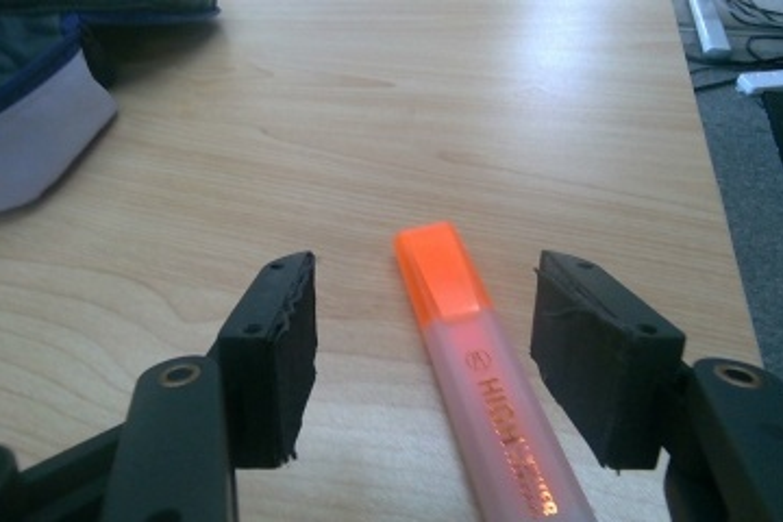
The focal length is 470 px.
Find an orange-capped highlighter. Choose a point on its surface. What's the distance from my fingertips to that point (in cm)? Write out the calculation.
Where the fingertips would meet: at (423, 288), depth ≈ 11.2 cm
Orange-capped highlighter: at (523, 479), depth ≈ 11.9 cm
Ahead = object depth - fingertip depth = 11.9 - 11.2 = 0.7 cm
Right of the fingertips ≈ 2.6 cm
Down from the fingertips ≈ 4.9 cm
Total distance = √(ahead² + right² + down²) = √(0.7² + 2.6² + 4.9²) = 5.6 cm
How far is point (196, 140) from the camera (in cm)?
23.6
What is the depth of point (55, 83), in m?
0.21
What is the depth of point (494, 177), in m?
0.21
